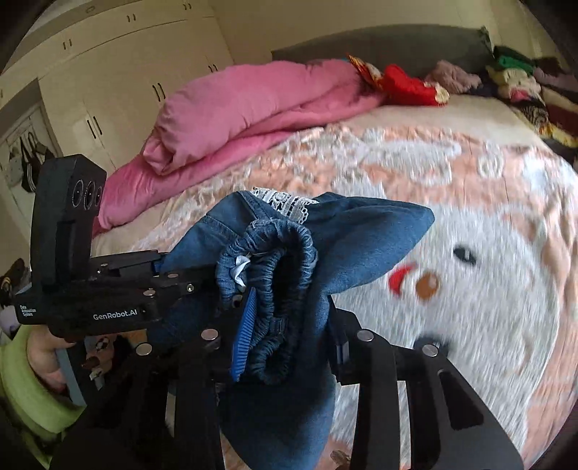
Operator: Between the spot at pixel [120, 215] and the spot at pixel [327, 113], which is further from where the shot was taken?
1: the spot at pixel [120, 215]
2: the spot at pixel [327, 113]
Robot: 2: the spot at pixel [327, 113]
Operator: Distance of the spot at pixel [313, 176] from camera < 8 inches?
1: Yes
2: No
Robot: 2: No
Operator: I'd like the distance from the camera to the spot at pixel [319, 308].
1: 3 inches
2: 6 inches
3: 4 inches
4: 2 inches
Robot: 3: 4 inches
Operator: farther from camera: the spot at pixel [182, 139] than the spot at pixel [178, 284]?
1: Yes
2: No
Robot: 1: Yes
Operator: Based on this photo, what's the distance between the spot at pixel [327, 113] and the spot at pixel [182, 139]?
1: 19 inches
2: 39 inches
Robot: 1: 19 inches
